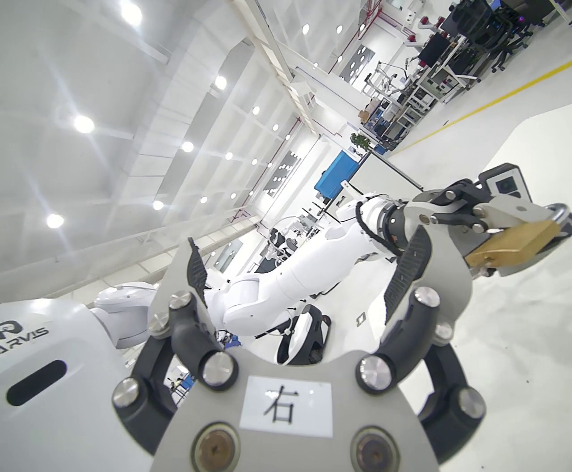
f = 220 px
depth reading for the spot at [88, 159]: 9 ft.
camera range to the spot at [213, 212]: 20 ft.
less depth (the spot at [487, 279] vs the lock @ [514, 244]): The lock @ [514, 244].
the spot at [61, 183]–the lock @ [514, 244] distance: 14 ft.
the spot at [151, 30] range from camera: 8 ft.
